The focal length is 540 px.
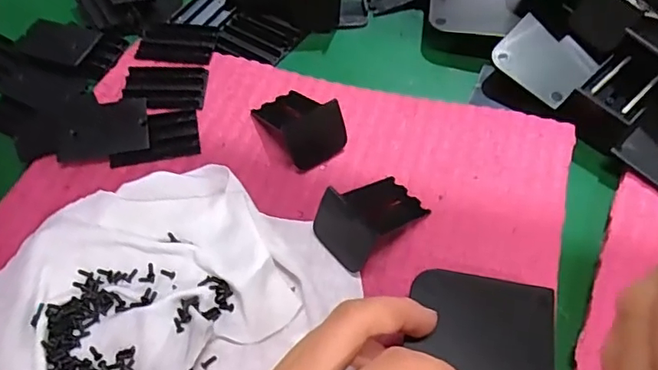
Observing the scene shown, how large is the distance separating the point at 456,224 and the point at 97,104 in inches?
9.50

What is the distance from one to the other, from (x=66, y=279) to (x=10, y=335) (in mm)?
35

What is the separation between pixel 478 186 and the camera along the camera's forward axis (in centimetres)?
31.6

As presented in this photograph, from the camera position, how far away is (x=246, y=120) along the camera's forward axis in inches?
13.71

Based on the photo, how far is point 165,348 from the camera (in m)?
0.262

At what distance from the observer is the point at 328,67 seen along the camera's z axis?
382 mm

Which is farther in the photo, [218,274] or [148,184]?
[148,184]

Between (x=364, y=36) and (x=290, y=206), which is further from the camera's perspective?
(x=364, y=36)

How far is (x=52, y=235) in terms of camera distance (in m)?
0.285

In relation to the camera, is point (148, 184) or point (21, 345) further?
point (148, 184)

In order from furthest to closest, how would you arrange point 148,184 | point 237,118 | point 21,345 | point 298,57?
point 298,57 → point 237,118 → point 148,184 → point 21,345

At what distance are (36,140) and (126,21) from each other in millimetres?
119

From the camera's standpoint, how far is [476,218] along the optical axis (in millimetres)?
306

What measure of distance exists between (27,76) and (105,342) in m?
0.206

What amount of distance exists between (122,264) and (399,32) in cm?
25.9

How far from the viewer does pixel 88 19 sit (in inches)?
15.48

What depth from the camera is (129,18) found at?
1.310 ft

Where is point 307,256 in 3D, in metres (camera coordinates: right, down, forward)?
(-0.011, 0.039, 0.291)

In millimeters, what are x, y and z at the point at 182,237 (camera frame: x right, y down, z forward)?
(-81, 29, 295)

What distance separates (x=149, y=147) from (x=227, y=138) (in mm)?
47

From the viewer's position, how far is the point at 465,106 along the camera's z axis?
1.137ft

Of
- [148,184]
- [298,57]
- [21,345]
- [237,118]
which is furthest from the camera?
[298,57]

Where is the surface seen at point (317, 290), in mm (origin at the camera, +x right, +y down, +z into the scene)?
(-6, 54, 276)
